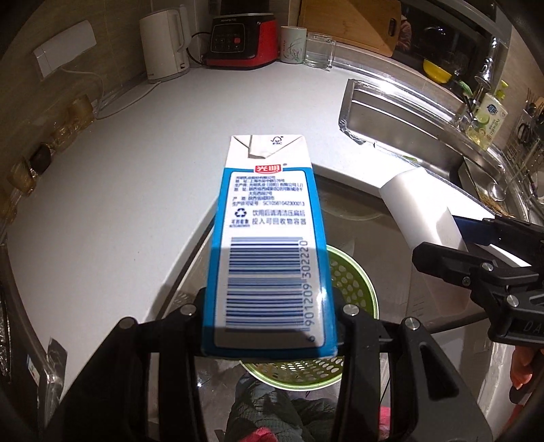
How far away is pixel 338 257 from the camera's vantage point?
0.369 meters

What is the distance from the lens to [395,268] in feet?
1.325

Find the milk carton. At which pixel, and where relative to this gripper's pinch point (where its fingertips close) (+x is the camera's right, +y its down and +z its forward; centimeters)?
(269, 238), offset (0.0, -2.9, -6.1)

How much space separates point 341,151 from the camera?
29.2cm

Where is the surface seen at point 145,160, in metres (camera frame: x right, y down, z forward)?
(-0.191, -0.095, 0.276)

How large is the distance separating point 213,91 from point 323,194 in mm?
346

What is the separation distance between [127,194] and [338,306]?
0.930 feet

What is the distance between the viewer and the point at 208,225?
0.237 meters

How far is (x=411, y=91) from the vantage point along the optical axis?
506 mm

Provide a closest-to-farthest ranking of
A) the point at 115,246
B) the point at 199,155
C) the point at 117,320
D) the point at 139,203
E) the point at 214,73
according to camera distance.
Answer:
the point at 117,320 → the point at 115,246 → the point at 139,203 → the point at 199,155 → the point at 214,73

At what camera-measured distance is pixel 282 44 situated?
0.499m

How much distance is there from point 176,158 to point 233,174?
23.2cm

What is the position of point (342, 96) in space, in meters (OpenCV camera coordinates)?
(0.178, -0.299, 0.414)

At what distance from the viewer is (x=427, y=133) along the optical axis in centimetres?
51.8

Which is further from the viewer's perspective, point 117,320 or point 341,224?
point 341,224

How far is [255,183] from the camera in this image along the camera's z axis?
0.085 metres

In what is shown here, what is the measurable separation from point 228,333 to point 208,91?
504 millimetres
